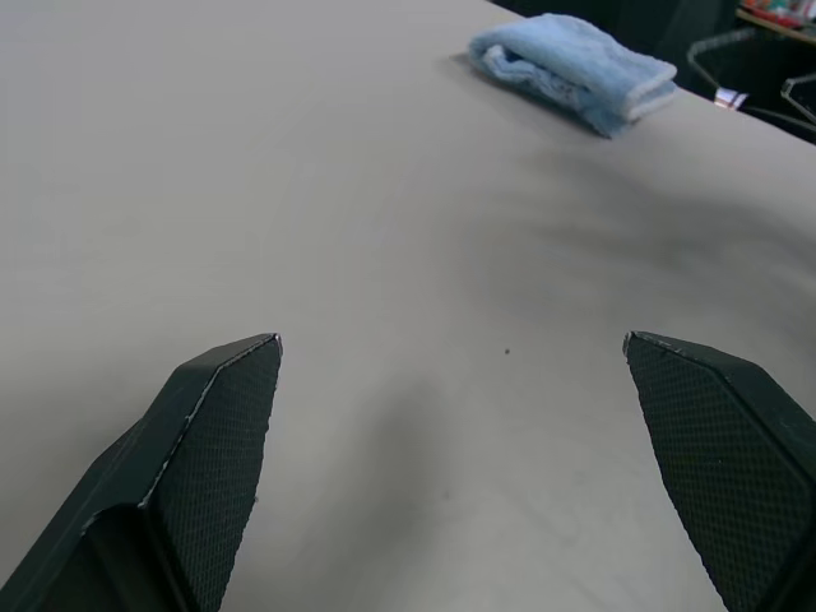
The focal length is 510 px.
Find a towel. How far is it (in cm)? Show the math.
Pixel: (556, 58)
Edge pixels: (493, 28), (655, 109)
Apparent size = √((655 - 493)² + (109 - 28)²) = 181 px
Physical size ≈ 13.3 cm
Depth = focal length × physical size / apparent size = 510 × 13.3 / 181 = 37.5 cm
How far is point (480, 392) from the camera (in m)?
0.160
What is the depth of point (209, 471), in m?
0.069
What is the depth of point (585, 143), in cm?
33.2
